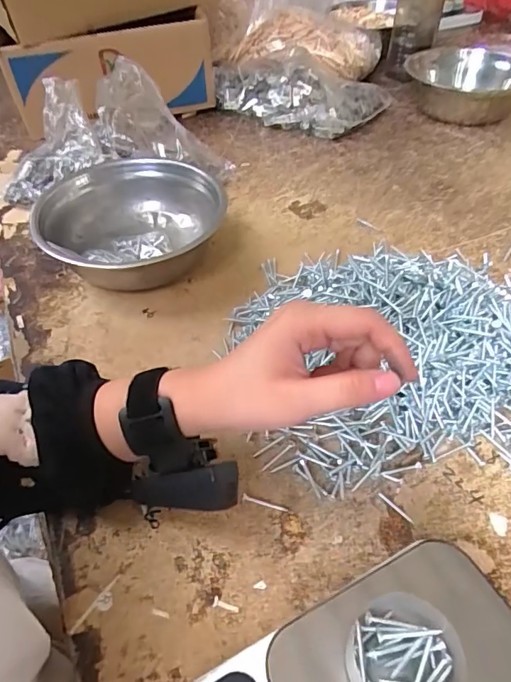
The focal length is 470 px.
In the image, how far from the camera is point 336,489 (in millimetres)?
346

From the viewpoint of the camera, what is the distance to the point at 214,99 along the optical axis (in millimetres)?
821

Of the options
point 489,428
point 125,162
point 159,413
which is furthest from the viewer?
point 125,162

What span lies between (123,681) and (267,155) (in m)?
0.663

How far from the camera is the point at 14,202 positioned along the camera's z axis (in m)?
0.610

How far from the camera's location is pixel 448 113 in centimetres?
78.7

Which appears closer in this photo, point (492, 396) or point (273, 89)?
point (492, 396)

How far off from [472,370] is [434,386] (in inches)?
1.49

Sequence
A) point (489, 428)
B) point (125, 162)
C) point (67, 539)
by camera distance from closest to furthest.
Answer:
point (67, 539) → point (489, 428) → point (125, 162)

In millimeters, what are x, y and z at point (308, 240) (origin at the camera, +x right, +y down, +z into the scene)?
(63, -120, 571)

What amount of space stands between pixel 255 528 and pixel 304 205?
1.399 ft

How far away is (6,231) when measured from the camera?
1.946 feet

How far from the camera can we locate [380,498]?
0.345m

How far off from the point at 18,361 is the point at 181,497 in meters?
0.242

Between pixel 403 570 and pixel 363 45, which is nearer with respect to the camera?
pixel 403 570

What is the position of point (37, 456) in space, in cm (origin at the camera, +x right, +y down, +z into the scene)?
(-14.1, 7.5, 29.9)

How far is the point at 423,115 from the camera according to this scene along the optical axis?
81.9 centimetres

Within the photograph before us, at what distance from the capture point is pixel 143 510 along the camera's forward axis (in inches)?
13.18

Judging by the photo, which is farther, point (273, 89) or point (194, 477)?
point (273, 89)

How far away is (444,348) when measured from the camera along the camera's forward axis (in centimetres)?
39.2

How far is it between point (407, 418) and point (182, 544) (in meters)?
0.201

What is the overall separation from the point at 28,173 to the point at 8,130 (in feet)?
0.930

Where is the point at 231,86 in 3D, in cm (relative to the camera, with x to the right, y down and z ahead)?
(-4.1, -43.0, 80.8)
